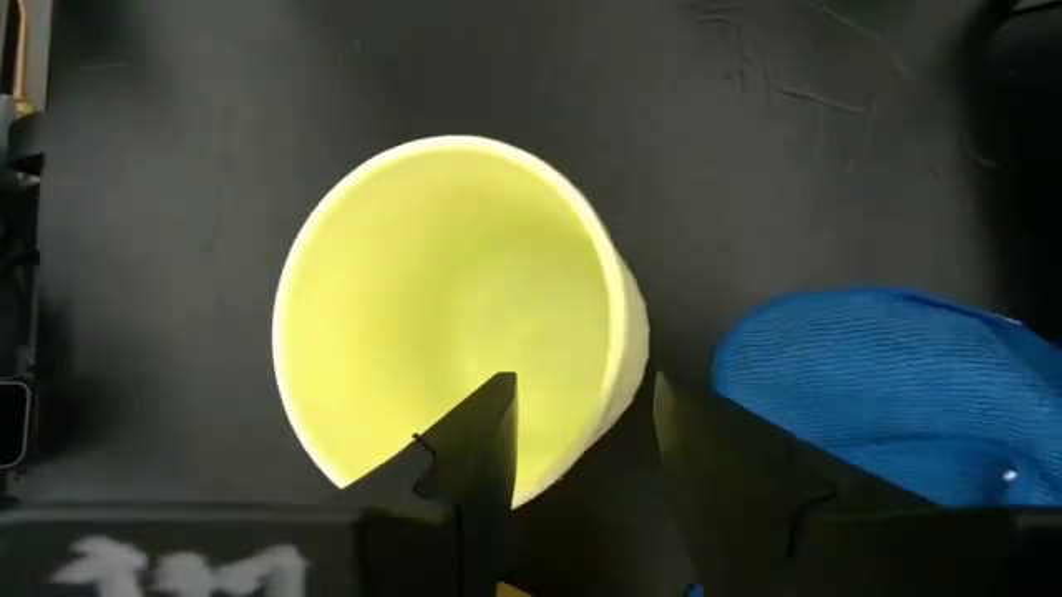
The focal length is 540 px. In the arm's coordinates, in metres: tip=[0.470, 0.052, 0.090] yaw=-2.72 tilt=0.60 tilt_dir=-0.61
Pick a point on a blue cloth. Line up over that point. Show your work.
Blue cloth: pixel (898, 375)
Going straight down, the gripper lands at: (645, 386)
Error right in the picture ~ 0.075 m
Error up in the picture ~ 0.004 m
Picture right, in the arm's axes = (cos(yaw), sin(yaw)) = (cos(-2.72), sin(-2.72)) = (-0.912, -0.409)
Picture up, in the arm's axes = (-sin(yaw), cos(yaw)) = (0.409, -0.912)
Move = error right * picture right + error up * picture up = 0.075 * (-0.912, -0.409) + 0.004 * (0.409, -0.912) = (-0.067, -0.034) m
Target = tip + move = (0.470, 0.052) + (-0.067, -0.034) = (0.403, 0.018) m
Length of the move = sqrt((-0.067)**2 + (-0.034)**2) = 0.075 m
Lined up before moving (within 0.02 m)? 0.075 >= 0.02, so no
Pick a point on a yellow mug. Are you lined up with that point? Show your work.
Yellow mug: pixel (455, 279)
Going straight down, the gripper lands at: (645, 386)
Error right in the picture ~ -0.052 m
Error up in the picture ~ 0.033 m
Picture right, in the arm's axes = (cos(yaw), sin(yaw)) = (cos(-2.72), sin(-2.72)) = (-0.912, -0.409)
Picture up, in the arm's axes = (-sin(yaw), cos(yaw)) = (0.409, -0.912)
Move = error right * picture right + error up * picture up = -0.052 * (-0.912, -0.409) + 0.033 * (0.409, -0.912) = (0.061, -0.009) m
Target = tip + move = (0.470, 0.052) + (0.061, -0.009) = (0.531, 0.043) m
Length of the move = sqrt(0.061**2 + (-0.009)**2) = 0.062 m
Lined up (within 0.02 m)? 0.062 >= 0.02, so no
